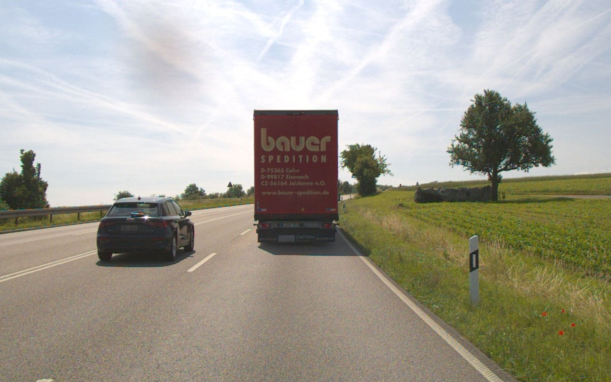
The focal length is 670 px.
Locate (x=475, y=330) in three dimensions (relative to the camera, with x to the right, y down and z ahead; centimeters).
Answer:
(190, 149, 751)

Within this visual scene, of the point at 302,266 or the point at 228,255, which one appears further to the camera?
the point at 228,255

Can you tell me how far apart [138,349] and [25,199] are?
105ft

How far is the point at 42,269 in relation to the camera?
13.5 meters

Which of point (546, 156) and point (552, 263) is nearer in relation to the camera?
point (552, 263)

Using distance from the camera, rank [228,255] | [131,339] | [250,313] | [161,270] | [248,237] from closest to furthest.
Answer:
[131,339], [250,313], [161,270], [228,255], [248,237]

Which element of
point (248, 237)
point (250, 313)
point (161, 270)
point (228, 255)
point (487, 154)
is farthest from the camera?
point (487, 154)

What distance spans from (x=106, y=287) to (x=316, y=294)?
139 inches

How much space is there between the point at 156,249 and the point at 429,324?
294 inches

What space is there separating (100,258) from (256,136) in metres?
6.66

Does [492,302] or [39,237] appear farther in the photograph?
[39,237]

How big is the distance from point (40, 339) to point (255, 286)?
4.68 m

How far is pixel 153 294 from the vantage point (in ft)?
33.7

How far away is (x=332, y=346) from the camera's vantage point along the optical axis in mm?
6852

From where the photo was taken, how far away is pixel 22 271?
515 inches

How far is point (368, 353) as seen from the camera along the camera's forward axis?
653cm

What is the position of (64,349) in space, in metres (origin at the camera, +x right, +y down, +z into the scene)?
(-2.40, 1.50, 6.57)

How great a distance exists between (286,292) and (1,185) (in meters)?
29.2

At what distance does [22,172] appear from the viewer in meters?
37.1

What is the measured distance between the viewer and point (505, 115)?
7241 centimetres

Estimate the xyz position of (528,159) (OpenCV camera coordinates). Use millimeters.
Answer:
(24030, -3272, 72868)

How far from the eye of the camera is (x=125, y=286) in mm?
11098

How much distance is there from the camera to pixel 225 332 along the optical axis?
7.43 m
